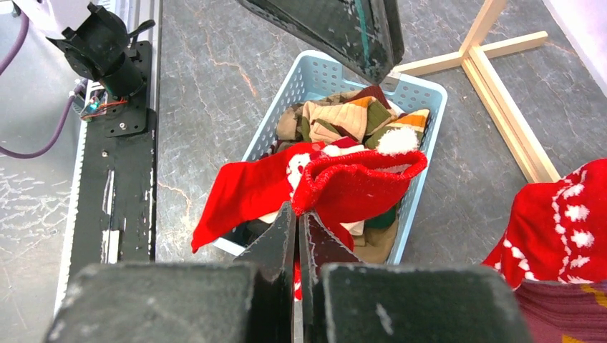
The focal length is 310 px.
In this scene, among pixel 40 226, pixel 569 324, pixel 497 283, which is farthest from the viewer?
pixel 40 226

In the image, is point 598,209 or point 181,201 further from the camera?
point 181,201

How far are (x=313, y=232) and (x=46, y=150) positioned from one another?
1.921 ft

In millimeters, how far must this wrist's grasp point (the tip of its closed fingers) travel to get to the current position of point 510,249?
181

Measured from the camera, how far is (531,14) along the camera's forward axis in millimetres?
543

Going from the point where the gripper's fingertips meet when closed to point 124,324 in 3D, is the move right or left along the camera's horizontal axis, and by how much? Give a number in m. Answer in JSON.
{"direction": "left", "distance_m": 0.016}

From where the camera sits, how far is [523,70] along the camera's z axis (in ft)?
1.641

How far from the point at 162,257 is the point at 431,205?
1.247ft

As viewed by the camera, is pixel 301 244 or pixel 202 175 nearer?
pixel 301 244

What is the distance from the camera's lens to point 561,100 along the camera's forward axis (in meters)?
0.474

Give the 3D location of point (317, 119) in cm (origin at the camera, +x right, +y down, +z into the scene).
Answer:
(2.1, -7.2, 42.3)

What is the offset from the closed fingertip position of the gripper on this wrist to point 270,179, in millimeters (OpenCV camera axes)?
(-35, -8, 220)

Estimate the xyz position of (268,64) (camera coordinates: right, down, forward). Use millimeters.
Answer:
(-58, -190, 543)

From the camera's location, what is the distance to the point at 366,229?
0.390 metres

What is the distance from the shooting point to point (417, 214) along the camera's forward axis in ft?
1.391

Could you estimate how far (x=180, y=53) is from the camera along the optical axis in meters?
0.569

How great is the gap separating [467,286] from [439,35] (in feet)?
2.005

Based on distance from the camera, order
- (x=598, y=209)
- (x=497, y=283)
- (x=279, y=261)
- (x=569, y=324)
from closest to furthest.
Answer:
(x=497, y=283) → (x=279, y=261) → (x=598, y=209) → (x=569, y=324)

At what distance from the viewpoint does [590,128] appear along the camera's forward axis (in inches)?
17.85

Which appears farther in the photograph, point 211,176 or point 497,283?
point 211,176

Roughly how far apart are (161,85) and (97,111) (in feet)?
0.364

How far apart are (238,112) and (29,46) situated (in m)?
0.462

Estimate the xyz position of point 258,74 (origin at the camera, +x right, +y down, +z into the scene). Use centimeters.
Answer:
(-7.5, -17.0, 53.6)

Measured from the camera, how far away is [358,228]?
37.0 centimetres

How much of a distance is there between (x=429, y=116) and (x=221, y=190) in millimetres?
294

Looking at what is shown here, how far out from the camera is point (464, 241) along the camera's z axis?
0.406m

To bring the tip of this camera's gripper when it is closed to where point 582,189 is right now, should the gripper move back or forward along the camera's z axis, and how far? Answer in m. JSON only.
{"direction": "forward", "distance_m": 0.027}
